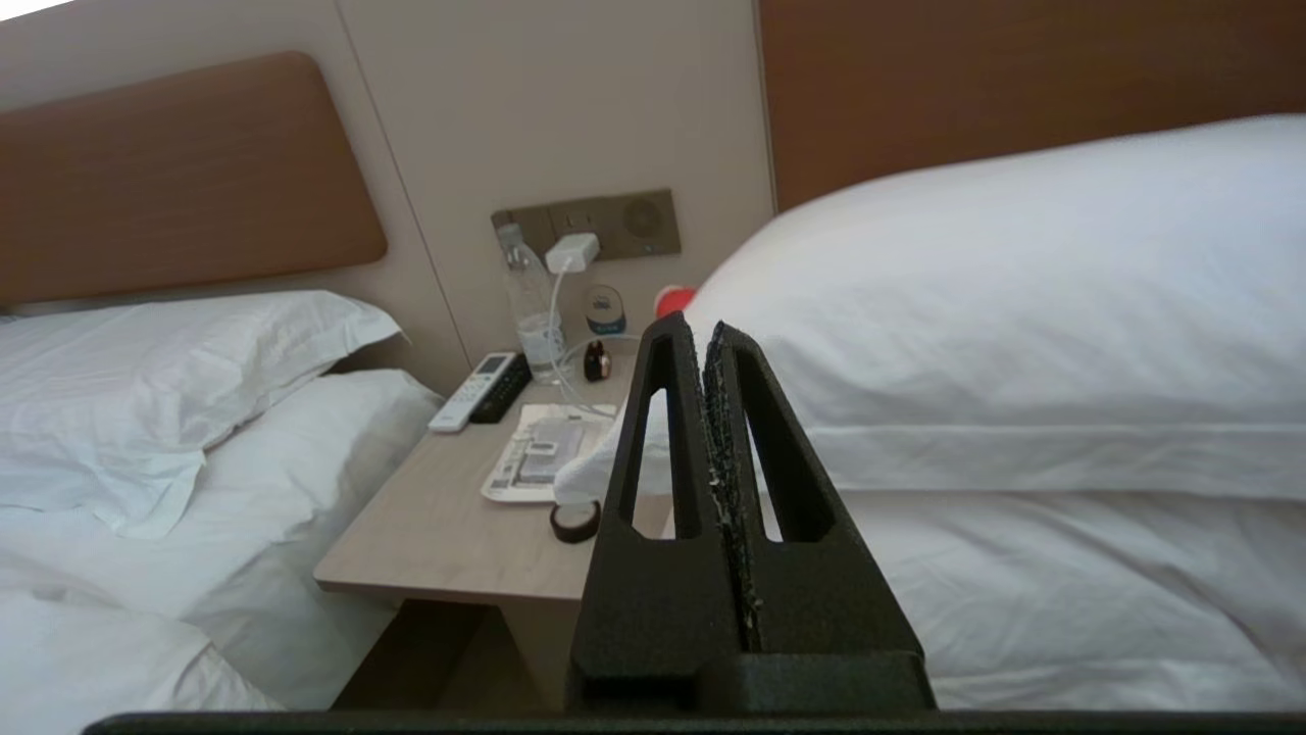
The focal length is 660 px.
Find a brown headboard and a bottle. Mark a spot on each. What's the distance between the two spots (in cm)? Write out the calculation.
Brown headboard: at (184, 180), depth ≈ 103.3 cm
Bottle: at (528, 284), depth ≈ 99.9 cm
Gap in the image plane ≈ 58.0 cm
Depth gap = 103.3 - 99.9 = 3.4 cm
Total distance = √(gap in the image plane² + depth gap²) = √(58.0² + 3.4²) = 58.1 cm
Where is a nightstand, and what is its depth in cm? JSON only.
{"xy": [437, 544], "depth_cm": 75.8}
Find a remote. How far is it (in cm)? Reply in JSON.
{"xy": [451, 420], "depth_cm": 98.3}
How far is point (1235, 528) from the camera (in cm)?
43.3
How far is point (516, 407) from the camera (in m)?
1.002
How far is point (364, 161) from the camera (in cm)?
97.0
